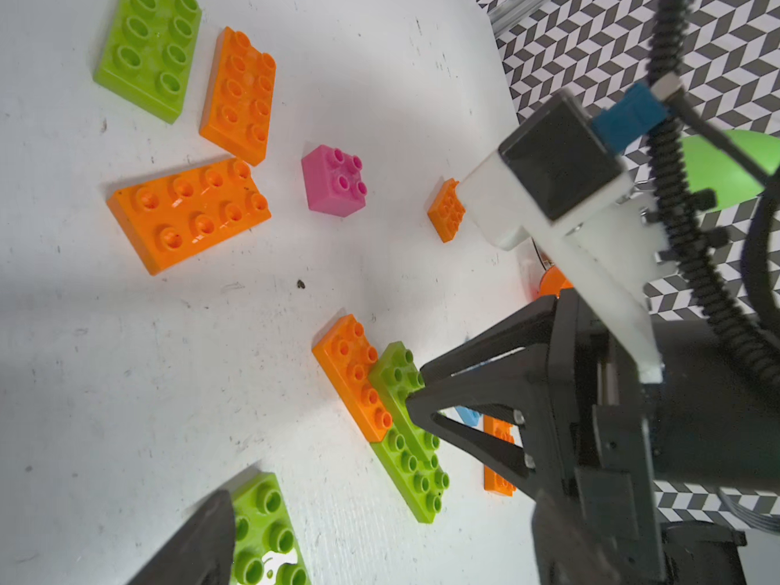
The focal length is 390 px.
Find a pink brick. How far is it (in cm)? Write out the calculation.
Position in the image: (333, 171)
Endpoints: (329, 147), (341, 216)
Size in the image = √((341 − 329)² + (216 − 147)²) = 70 px
True size ≈ 4.1 cm
Distance from the camera = focal length × true size / size in the image = 390 × 4.1 / 70 = 22.8 cm
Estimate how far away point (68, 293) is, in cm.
13.5
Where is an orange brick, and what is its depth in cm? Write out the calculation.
Position in the image: (182, 212)
Endpoints: (127, 236), (250, 176)
Size in the image = √((250 − 127)² + (236 − 176)²) = 137 px
True size ≈ 6.0 cm
Distance from the camera = focal length × true size / size in the image = 390 × 6.0 / 137 = 17.1 cm
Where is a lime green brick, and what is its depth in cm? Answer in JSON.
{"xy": [143, 67], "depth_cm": 16.6}
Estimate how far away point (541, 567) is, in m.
0.088
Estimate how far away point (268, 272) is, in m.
0.202
